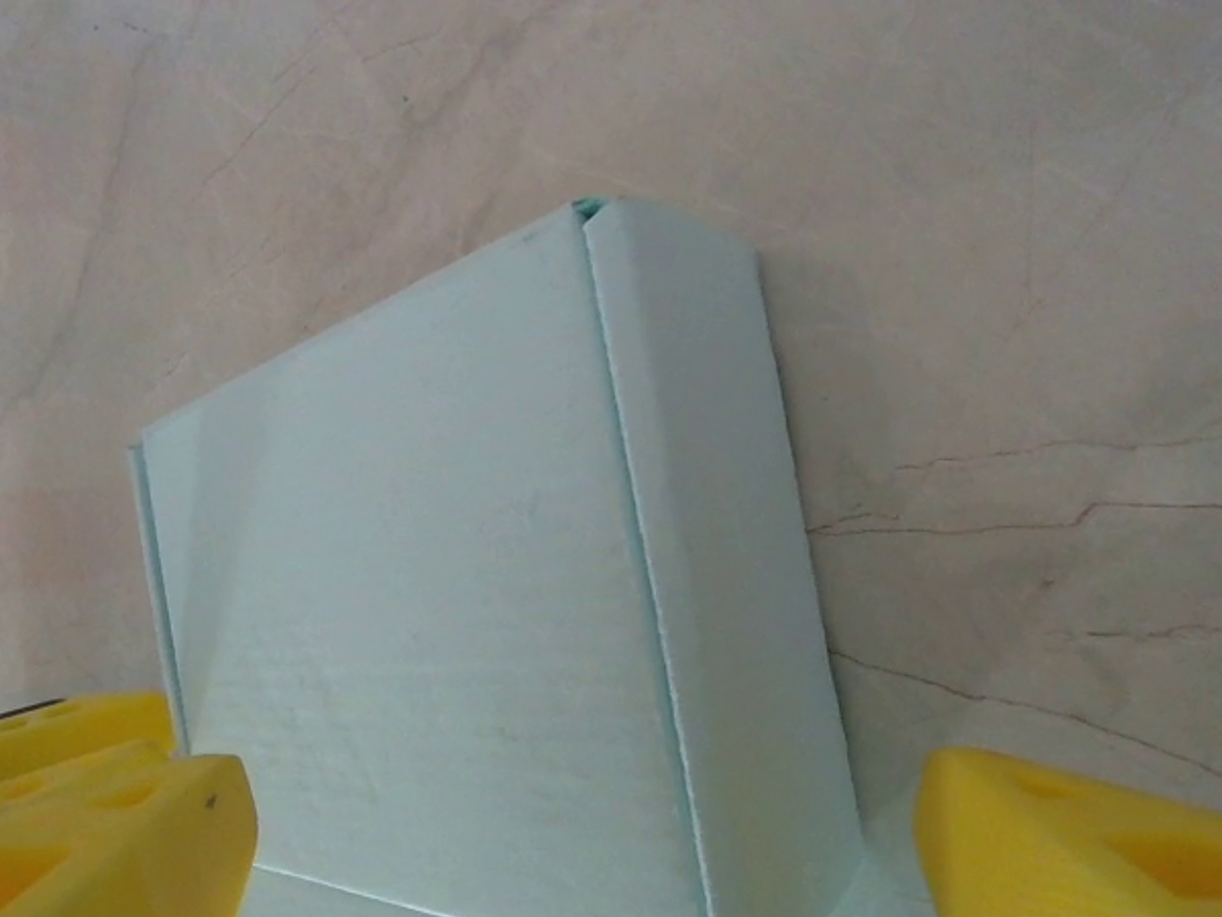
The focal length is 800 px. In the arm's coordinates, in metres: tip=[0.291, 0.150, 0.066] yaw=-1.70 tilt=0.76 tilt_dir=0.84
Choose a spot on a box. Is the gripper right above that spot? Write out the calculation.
Box: at (416, 612)
Going straight down, the gripper lands at: (644, 758)
Gap right in the picture ≈ -0.044 m
Gap up in the picture ≈ 0.014 m
Picture right, in the arm's axes = (cos(yaw), sin(yaw)) = (cos(-1.70), sin(-1.70)) = (-0.129, -0.992)
Picture up, in the arm's axes = (-sin(yaw), cos(yaw)) = (0.992, -0.129)
Move = gap right · picture right + gap up · picture up = -0.044 · (-0.129, -0.992) + 0.014 · (0.992, -0.129) = (0.020, 0.042) m
Goal = tip + move = (0.291, 0.150) + (0.020, 0.042) = (0.311, 0.192) m
Length of the move = √(0.020² + 0.042²) = 0.047 m
Lined up (within 0.02 m)? 0.047 ≥ 0.02, so no
